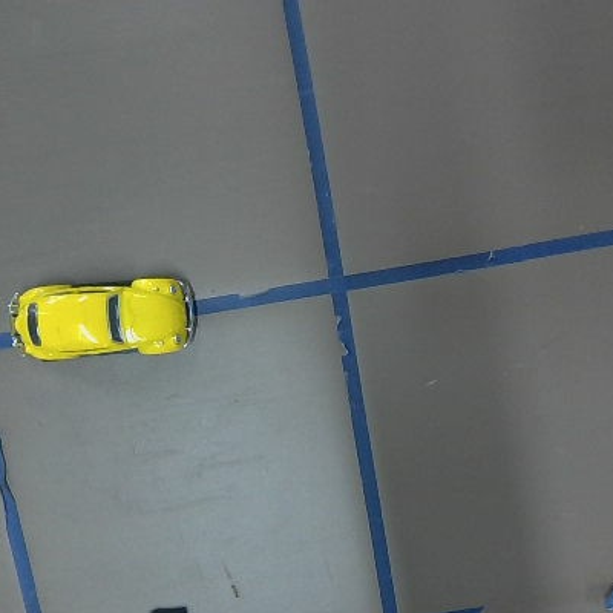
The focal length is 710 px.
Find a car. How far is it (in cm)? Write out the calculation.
Location: (60, 322)
Opposite edges: (10, 324), (195, 313)
Size in the image = sqrt((195 - 10)^2 + (324 - 313)^2) = 185 px
Real size: about 11.3 cm
Distance from the camera = focal length * real size / size in the image = 710 * 11.3 / 185 = 43.4 cm
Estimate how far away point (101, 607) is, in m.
0.49
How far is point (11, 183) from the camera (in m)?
0.46
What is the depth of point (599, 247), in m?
0.47
